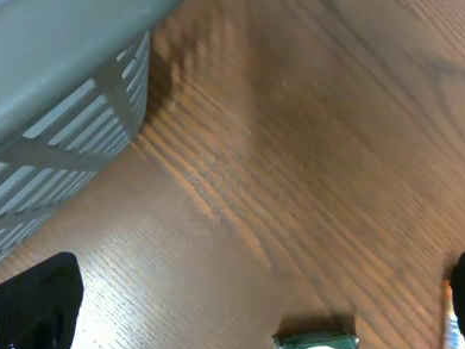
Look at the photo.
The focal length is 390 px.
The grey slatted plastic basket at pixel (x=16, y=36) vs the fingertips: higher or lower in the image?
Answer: higher
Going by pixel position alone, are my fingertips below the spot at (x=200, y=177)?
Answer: yes
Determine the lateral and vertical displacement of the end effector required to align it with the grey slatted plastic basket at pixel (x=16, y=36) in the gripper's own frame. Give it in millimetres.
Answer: 51 to the left / 56 up
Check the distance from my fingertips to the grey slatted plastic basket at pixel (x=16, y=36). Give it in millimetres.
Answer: 77
